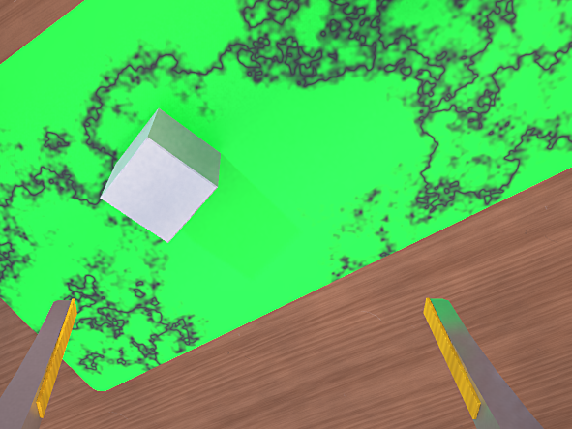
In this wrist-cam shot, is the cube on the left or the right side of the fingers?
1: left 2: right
1
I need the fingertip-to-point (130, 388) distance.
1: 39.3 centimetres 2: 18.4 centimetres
1
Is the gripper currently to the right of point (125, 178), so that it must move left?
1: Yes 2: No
1
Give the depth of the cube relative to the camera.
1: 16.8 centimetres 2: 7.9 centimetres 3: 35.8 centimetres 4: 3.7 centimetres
3
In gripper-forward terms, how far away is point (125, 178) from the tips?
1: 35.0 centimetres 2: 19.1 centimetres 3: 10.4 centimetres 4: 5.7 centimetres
2
